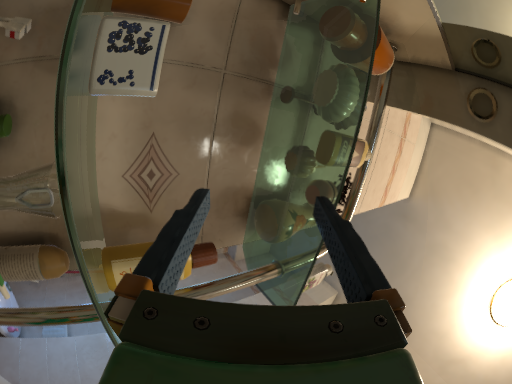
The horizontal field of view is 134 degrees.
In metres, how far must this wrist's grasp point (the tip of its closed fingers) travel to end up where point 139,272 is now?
0.108

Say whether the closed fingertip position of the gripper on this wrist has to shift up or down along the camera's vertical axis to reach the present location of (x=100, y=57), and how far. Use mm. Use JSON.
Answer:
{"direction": "up", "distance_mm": 125}

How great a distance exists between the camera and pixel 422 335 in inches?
40.60

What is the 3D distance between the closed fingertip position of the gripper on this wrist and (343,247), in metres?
0.078

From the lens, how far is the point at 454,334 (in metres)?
0.825

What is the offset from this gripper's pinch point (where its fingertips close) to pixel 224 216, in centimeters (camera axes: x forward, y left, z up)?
(24.6, 6.5, -3.9)

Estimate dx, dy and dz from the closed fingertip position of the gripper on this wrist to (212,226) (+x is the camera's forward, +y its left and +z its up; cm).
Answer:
(24.0, 8.8, -5.8)

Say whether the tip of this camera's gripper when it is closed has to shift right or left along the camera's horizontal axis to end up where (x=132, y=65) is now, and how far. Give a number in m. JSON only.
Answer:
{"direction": "left", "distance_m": 0.115}

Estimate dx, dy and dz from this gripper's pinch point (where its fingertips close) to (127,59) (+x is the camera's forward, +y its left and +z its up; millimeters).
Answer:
(-22, 119, 125)

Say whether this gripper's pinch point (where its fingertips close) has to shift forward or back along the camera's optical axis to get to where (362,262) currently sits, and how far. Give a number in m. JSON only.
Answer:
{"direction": "back", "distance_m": 0.077}

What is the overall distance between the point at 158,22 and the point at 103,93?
3.25 inches

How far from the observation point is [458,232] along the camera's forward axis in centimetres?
92.1

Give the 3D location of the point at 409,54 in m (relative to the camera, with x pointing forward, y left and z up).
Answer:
(0.327, -0.333, 0.298)

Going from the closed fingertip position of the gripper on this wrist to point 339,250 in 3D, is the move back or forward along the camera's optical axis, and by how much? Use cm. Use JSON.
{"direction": "back", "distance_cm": 5.9}

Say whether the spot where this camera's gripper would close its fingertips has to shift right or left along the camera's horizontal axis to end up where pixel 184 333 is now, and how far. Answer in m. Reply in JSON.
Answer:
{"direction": "left", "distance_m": 0.024}

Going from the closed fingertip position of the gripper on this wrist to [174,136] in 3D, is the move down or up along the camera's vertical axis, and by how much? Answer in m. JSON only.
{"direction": "up", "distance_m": 0.089}

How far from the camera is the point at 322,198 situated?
0.159 m

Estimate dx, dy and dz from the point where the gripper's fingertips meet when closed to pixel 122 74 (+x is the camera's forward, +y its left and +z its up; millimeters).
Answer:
(-18, 124, 112)

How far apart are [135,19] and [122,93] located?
72 millimetres

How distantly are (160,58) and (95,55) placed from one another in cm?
6.2
